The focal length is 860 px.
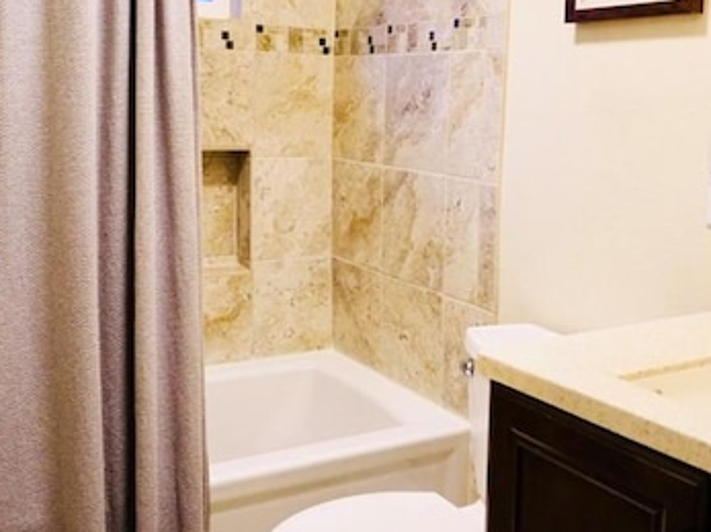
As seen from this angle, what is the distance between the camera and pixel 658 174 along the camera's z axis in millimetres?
1670

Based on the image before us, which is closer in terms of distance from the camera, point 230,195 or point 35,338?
point 35,338

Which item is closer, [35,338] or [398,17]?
[35,338]

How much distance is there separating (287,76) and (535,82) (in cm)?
106

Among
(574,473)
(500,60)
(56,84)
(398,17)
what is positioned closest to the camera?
(574,473)

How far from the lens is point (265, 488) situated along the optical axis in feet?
6.87

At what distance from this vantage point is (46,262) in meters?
1.62

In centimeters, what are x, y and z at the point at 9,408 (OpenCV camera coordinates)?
(-62, 26, 161)

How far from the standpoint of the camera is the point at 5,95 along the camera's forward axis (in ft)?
5.07

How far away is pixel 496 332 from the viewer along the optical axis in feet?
6.15

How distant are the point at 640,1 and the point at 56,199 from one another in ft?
3.89

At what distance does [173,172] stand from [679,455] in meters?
1.11

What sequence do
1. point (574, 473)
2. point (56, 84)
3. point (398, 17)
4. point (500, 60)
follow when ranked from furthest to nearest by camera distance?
point (398, 17) > point (500, 60) > point (56, 84) > point (574, 473)

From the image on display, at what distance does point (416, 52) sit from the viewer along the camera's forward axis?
243cm

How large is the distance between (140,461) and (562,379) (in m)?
0.92

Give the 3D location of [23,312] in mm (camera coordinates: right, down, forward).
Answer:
(-599, 82, 1607)

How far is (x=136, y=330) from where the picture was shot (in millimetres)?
1686

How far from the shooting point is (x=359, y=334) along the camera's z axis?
2890mm

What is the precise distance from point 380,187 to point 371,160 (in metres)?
0.10

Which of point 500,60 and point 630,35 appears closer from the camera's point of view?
point 630,35

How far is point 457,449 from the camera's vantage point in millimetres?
2325

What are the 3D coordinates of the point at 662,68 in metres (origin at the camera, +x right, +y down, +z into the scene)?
(0.61, -0.39, 1.64)

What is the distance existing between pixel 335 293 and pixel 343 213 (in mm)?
294
